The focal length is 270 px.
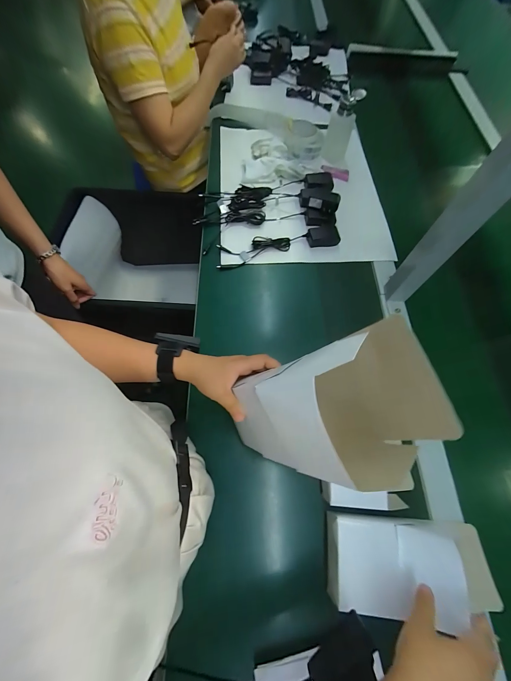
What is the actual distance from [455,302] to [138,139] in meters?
0.968

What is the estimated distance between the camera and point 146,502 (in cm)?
22.0

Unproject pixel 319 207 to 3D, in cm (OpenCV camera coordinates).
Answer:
(15.3, -31.9, 64.1)

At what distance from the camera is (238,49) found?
67.6 centimetres

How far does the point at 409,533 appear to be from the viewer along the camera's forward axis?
37.7cm

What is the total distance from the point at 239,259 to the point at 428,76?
1.099m

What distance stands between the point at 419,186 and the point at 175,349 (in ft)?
5.165

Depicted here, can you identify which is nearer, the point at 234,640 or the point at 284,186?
the point at 234,640

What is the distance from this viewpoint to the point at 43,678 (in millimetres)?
119

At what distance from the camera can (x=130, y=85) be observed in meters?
0.616

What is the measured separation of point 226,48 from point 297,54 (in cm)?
44.1

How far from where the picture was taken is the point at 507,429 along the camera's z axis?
0.660 m

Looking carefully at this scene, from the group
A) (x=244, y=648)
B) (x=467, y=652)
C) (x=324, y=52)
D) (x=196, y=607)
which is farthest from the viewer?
(x=324, y=52)

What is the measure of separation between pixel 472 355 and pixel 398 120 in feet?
3.379

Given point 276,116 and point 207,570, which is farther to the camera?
point 276,116

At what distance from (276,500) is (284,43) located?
1.435 metres

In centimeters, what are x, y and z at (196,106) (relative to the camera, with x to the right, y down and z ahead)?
(-16.7, -66.2, 75.8)

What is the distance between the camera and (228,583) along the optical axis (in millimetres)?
444

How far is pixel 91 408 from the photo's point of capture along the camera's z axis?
0.620ft

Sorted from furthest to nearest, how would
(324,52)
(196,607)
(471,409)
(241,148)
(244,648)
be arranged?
(324,52) > (241,148) > (471,409) > (196,607) > (244,648)

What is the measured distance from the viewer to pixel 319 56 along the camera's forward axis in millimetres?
981

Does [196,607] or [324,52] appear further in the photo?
[324,52]

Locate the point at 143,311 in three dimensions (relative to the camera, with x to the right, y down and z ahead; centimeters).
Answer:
(-28.2, -7.2, 67.4)
